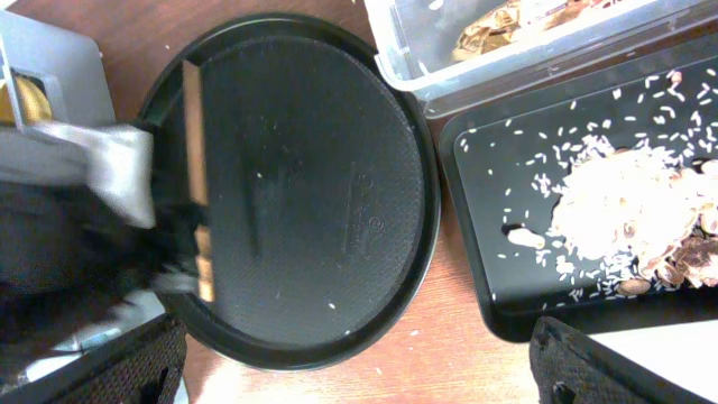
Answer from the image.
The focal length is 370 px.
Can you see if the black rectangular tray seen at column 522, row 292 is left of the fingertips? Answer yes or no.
no
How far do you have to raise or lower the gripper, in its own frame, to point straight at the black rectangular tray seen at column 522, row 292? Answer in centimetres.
down by 13.3 centimetres
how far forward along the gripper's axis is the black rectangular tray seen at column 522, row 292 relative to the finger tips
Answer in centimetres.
18.4 centimetres
